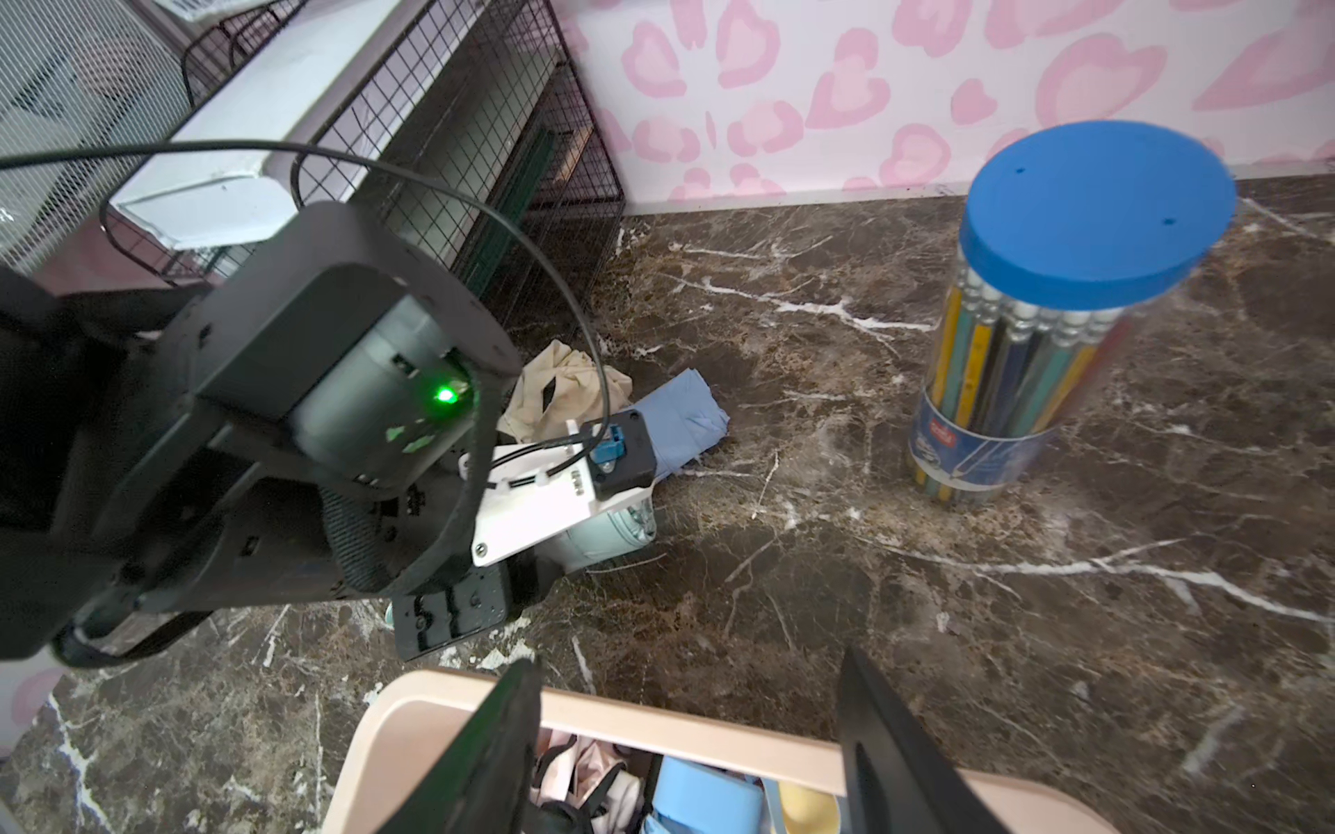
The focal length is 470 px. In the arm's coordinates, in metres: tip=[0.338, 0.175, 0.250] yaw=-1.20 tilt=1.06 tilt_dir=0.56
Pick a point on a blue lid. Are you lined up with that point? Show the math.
Blue lid: at (1101, 206)
Going straight down, the gripper lands at: (791, 721)
Error right in the image: about 0.130 m
Error up in the image: about 0.125 m
Image right, in the arm's axes = (cos(yaw), sin(yaw)) = (cos(-1.20), sin(-1.20)) = (0.362, -0.932)
Image up, in the arm's axes = (-sin(yaw), cos(yaw)) = (0.932, 0.362)
Move = error right * image right + error up * image up = 0.130 * (0.362, -0.932) + 0.125 * (0.932, 0.362) = (0.164, -0.076) m
Target = tip + move = (0.338, 0.175) + (0.164, -0.076) = (0.502, 0.099) m
Length of the move = sqrt(0.164^2 + (-0.076)^2) = 0.181 m
Lined up (within 0.02 m)? 0.181 >= 0.02, so no
